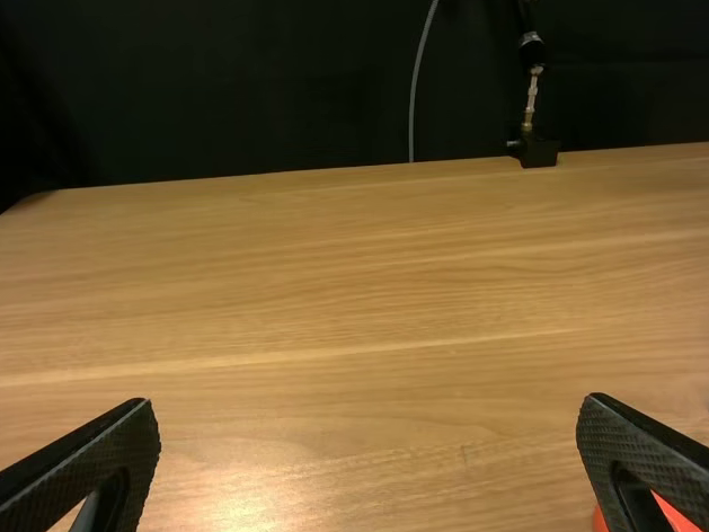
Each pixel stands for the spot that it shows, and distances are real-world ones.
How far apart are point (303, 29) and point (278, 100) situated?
10.1cm

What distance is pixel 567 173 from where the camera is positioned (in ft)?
1.798

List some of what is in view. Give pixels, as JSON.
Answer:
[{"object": "orange ring", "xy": [679, 517]}]

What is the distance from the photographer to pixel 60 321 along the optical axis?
354 millimetres

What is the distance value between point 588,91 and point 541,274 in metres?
0.443

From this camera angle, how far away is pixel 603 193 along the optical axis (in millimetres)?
497

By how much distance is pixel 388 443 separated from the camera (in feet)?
0.814

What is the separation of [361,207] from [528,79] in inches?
11.75

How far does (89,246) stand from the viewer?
0.454 metres

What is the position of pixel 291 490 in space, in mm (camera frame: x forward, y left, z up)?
(229, 33, -117)

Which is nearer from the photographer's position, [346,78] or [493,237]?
[493,237]

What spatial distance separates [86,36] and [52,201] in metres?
0.222

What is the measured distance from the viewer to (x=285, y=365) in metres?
0.302

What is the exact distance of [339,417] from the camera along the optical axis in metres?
0.264

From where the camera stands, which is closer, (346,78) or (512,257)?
(512,257)

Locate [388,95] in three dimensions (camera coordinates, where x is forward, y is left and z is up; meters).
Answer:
(0.645, -0.050, 0.251)

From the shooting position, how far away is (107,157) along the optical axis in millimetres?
660

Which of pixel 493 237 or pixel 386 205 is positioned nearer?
pixel 493 237
